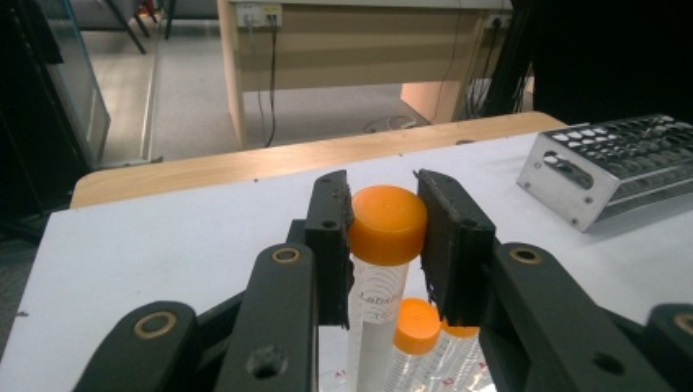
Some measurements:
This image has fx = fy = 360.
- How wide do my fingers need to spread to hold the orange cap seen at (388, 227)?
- 1.9cm
